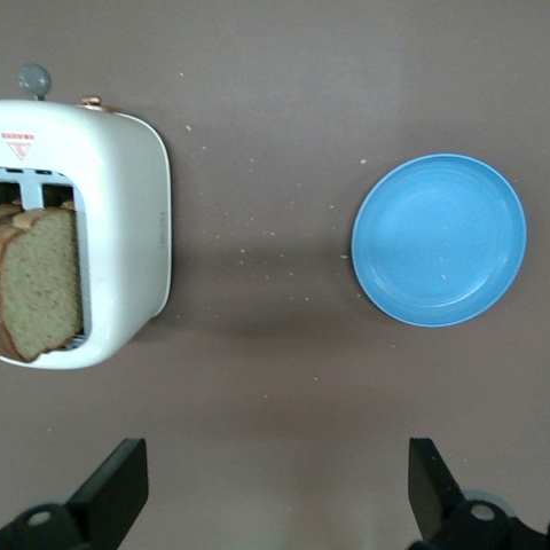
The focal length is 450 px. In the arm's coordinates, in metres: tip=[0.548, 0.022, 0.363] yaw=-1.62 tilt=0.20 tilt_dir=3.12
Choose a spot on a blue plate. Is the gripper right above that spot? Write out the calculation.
Blue plate: pixel (439, 228)
Going straight down, the gripper lands at: (296, 243)
Gap right in the image ≈ 0.166 m
Gap up in the image ≈ 0.015 m
Image right, in the arm's axes = (cos(yaw), sin(yaw)) = (cos(-1.62), sin(-1.62)) = (-0.049, -0.999)
Image up, in the arm's axes = (-sin(yaw), cos(yaw)) = (0.999, -0.049)
Move = gap right · image right + gap up · image up = 0.166 · (-0.049, -0.999) + 0.015 · (0.999, -0.049) = (0.007, -0.167) m
Target = tip + move = (0.548, 0.022) + (0.007, -0.167) = (0.555, -0.145) m
Distance to move = √(0.007² + (-0.167)²) = 0.167 m
Lined up (within 0.02 m)? 0.167 ≥ 0.02, so no
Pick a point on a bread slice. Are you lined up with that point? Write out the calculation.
Bread slice: pixel (26, 272)
Going straight down, the gripper lands at: (296, 243)
Gap right in the image ≈ -0.187 m
Gap up in the image ≈ 0.026 m (measured in the arm's xy plane; from this camera angle, the point appears below the landing spot)
Image right, in the arm's axes = (cos(yaw), sin(yaw)) = (cos(-1.62), sin(-1.62)) = (-0.049, -0.999)
Image up, in the arm's axes = (-sin(yaw), cos(yaw)) = (0.999, -0.049)
Move = gap right · image right + gap up · image up = -0.187 · (-0.049, -0.999) + 0.026 · (0.999, -0.049) = (0.035, 0.186) m
Target = tip + move = (0.548, 0.022) + (0.035, 0.186) = (0.583, 0.208) m
Distance to move = √(0.035² + 0.186²) = 0.189 m
Lined up (within 0.02 m)? 0.189 ≥ 0.02, so no
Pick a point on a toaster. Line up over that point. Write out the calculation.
Toaster: pixel (45, 154)
Going straight down, the gripper lands at: (296, 243)
Gap right in the image ≈ -0.186 m
Gap up in the image ≈ 0.106 m
Image right, in the arm's axes = (cos(yaw), sin(yaw)) = (cos(-1.62), sin(-1.62)) = (-0.049, -0.999)
Image up, in the arm's axes = (-sin(yaw), cos(yaw)) = (0.999, -0.049)
Move = gap right · image right + gap up · image up = -0.186 · (-0.049, -0.999) + 0.106 · (0.999, -0.049) = (0.115, 0.181) m
Target = tip + move = (0.548, 0.022) + (0.115, 0.181) = (0.663, 0.203) m
Distance to move = √(0.115² + 0.181²) = 0.214 m
Lined up already (within 0.02 m)? 0.214 ≥ 0.02, so no
